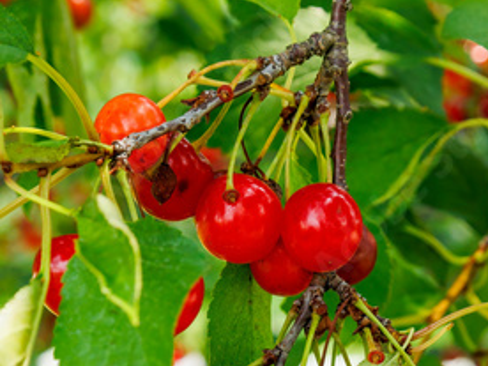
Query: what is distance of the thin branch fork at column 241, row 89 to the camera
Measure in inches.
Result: Somewhere near 9.9 in.
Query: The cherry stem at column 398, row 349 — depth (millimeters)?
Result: It's 246 mm away.
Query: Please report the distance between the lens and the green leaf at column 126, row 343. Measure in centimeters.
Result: Roughly 20.0 cm from the viewpoint.
